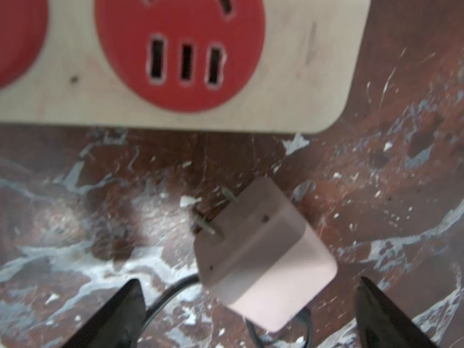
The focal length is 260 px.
Aiming the end effector at the beige power strip at x=310, y=30 requires, in the camera image, a move up.
The gripper is lined up with the pink plug adapter at x=261, y=259 once it moves 0.01 metres to the right and 0.01 metres up.
To bring the tool in line with the beige power strip at x=310, y=30, nudge it right.
